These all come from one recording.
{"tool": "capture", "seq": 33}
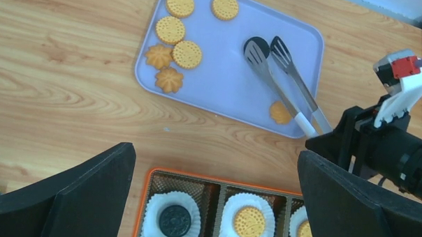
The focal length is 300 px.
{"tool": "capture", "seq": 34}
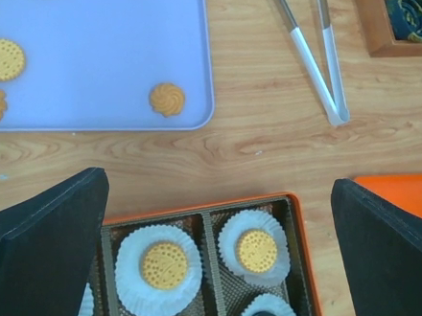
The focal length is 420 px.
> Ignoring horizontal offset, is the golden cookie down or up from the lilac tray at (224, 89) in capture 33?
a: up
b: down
a
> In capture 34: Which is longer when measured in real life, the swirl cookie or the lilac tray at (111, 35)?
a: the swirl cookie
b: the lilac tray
b
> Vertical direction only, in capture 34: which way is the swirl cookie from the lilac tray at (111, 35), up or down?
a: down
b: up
a
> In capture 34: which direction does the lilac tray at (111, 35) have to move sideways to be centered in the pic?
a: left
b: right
b
